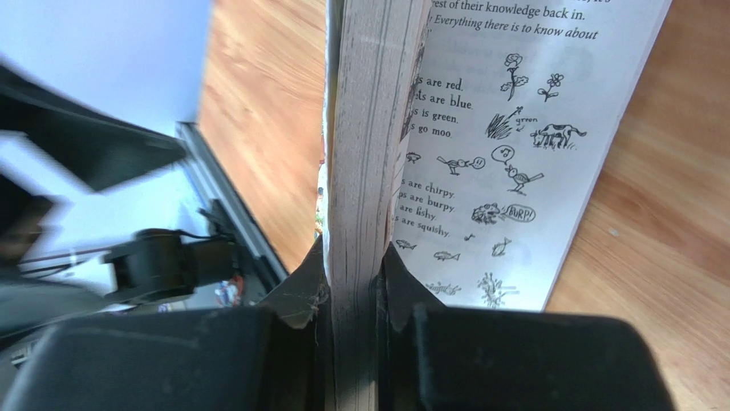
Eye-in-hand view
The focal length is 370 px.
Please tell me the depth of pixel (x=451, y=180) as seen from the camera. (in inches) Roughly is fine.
about 9 in
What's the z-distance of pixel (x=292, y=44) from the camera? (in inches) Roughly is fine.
about 15 in
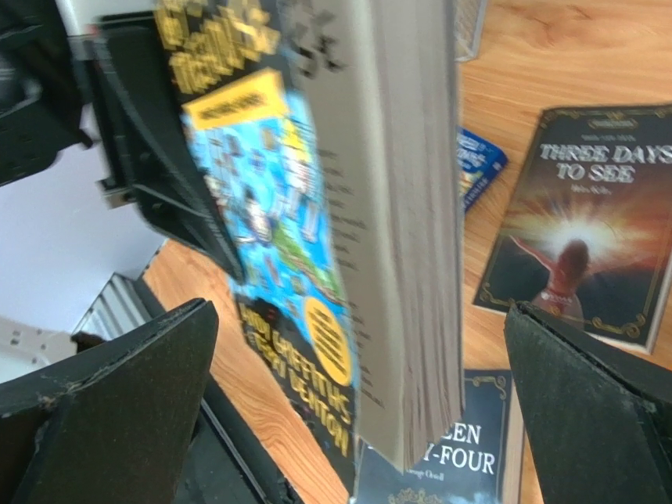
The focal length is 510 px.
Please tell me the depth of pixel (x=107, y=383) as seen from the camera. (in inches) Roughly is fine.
about 4 in
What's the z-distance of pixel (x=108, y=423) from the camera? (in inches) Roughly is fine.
about 4 in
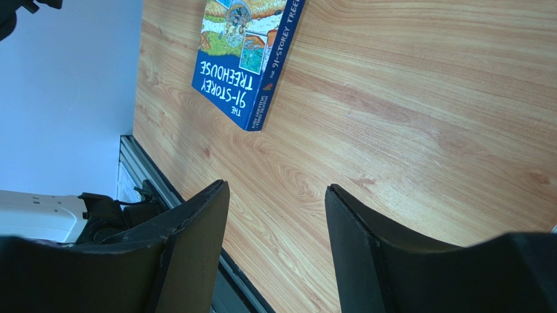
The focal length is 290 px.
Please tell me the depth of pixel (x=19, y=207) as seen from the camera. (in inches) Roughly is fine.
about 15 in
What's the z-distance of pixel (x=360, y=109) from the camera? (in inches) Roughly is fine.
about 9 in
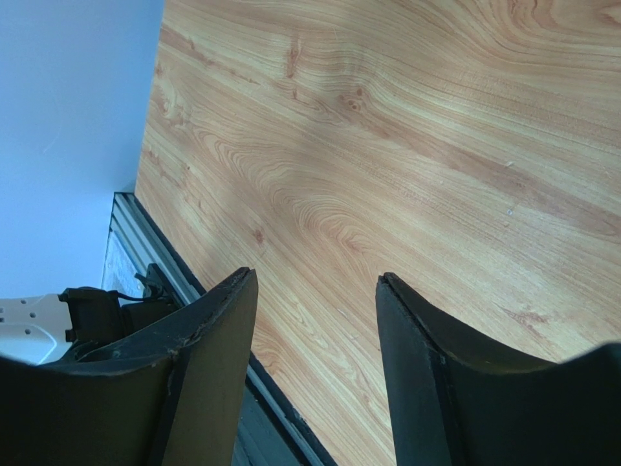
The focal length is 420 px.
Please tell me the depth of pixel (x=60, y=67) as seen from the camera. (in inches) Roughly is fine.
about 23 in
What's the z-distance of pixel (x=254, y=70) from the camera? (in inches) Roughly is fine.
about 16 in
